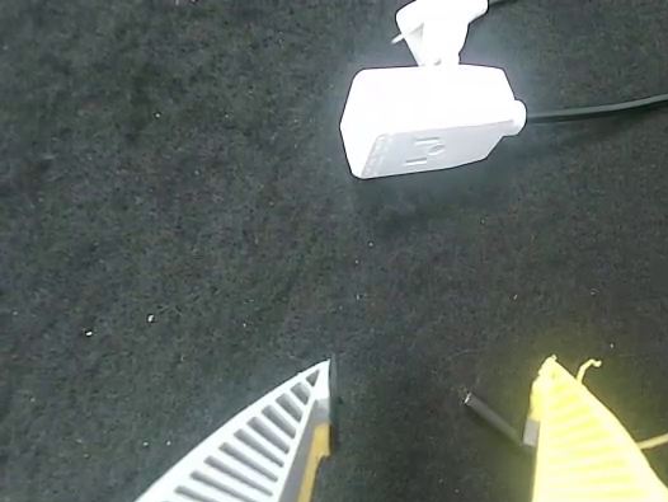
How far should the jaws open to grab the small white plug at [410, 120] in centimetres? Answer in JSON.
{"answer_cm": 3.3}
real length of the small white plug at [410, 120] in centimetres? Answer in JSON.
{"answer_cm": 5.8}
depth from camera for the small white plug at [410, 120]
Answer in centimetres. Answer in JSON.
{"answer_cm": 17.0}
